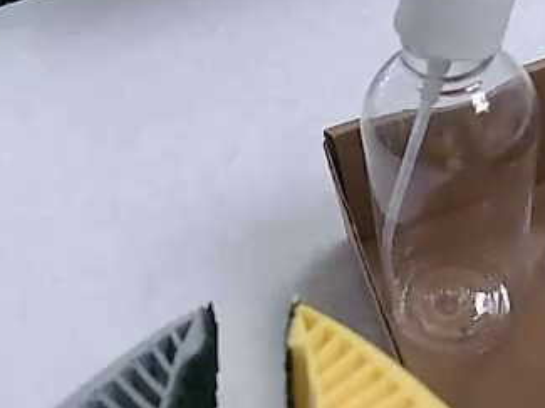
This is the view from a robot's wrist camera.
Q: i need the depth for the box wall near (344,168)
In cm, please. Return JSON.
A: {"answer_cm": 23.1}
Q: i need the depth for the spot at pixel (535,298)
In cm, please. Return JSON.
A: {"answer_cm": 23.6}
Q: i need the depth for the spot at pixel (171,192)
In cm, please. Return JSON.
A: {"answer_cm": 29.5}
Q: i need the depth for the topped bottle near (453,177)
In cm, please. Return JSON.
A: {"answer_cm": 16.7}
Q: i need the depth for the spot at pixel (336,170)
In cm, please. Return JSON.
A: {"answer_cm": 22.3}
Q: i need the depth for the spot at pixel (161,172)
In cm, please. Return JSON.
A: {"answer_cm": 30.4}
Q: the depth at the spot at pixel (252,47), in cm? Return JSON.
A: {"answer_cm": 34.3}
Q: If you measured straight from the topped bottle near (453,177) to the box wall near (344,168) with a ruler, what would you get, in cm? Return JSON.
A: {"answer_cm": 6.6}
